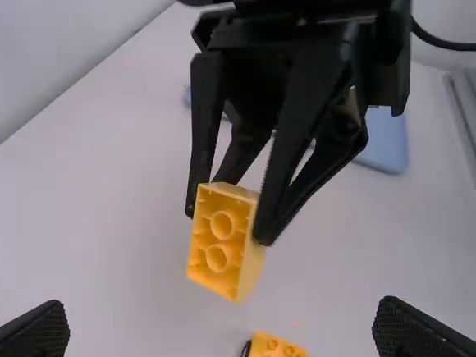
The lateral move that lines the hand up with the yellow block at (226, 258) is 0.1 inches to the right.
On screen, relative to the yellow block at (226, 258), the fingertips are lower.
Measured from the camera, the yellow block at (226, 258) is 5.6 inches away.
